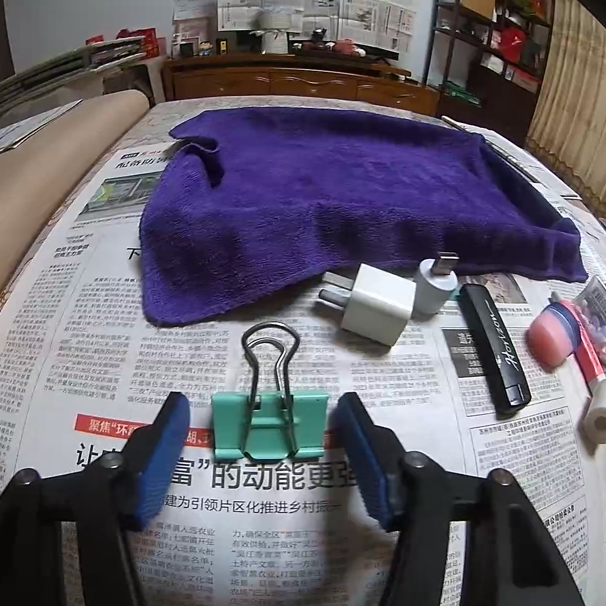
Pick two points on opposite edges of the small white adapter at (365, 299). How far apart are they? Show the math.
Actual span ≈ 3.1 cm
Edges: (354, 332), (376, 268)
Apparent span = sqrt((376 - 354)^2 + (332 - 268)^2) = 68 px
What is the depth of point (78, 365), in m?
0.136
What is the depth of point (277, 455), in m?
0.110
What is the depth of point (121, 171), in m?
0.263
